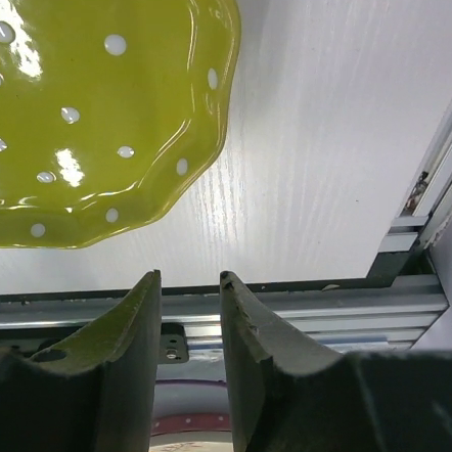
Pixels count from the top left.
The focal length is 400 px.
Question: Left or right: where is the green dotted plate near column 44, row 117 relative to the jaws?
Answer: left

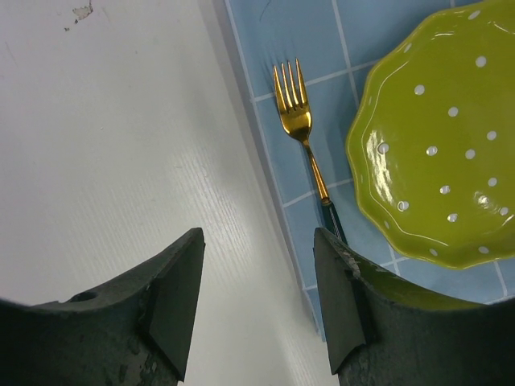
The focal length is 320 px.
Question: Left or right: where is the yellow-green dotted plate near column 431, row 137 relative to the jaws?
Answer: right

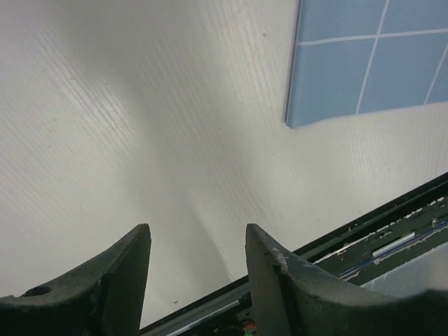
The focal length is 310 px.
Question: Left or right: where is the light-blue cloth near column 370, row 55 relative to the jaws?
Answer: right

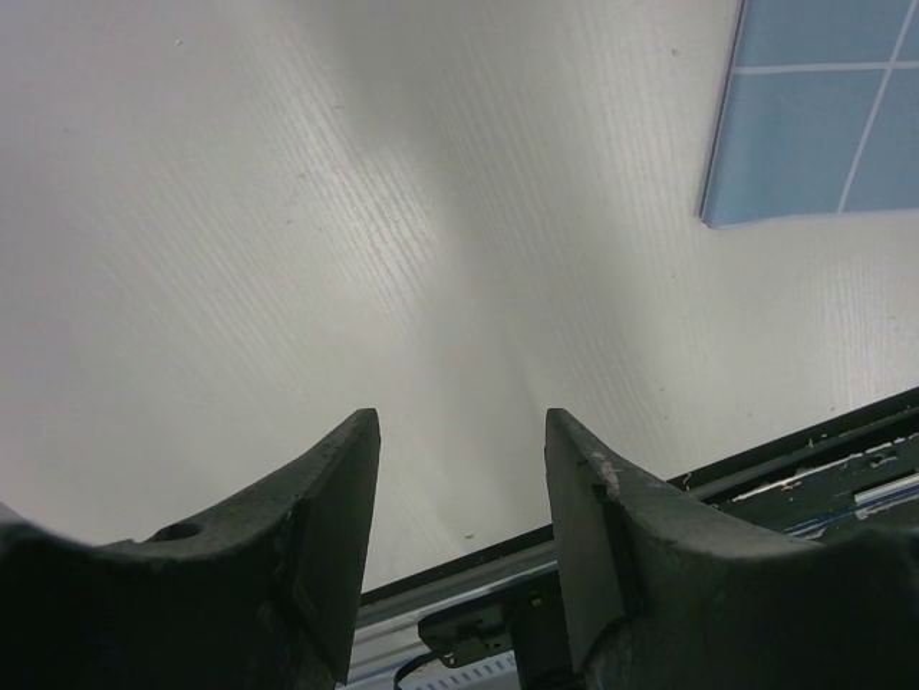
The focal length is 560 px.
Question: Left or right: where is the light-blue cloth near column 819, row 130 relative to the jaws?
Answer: right

